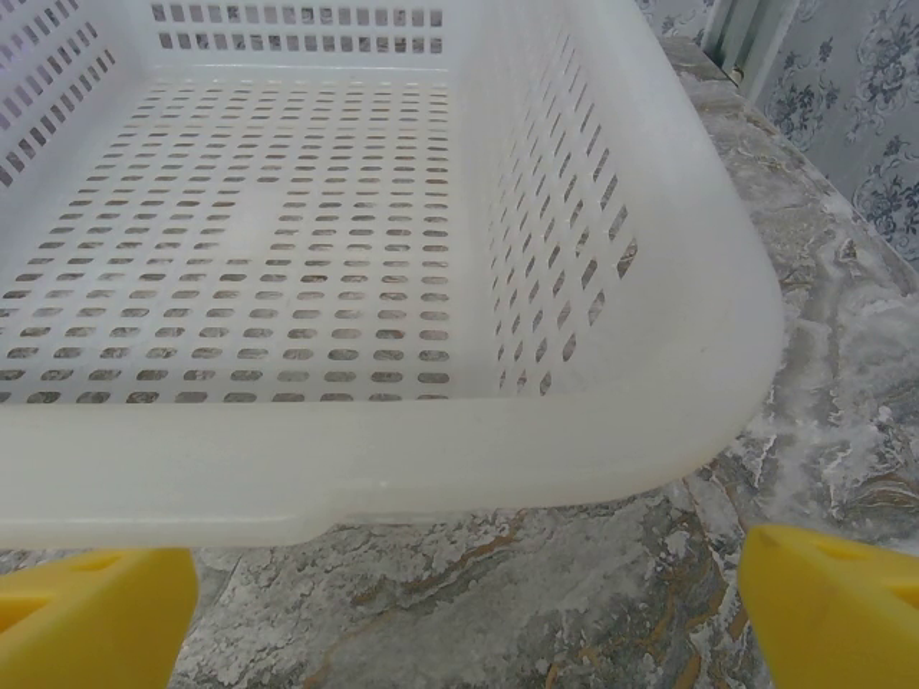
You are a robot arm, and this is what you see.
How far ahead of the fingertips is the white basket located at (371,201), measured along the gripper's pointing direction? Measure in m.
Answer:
0.189
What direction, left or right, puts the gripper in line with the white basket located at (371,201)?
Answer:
left
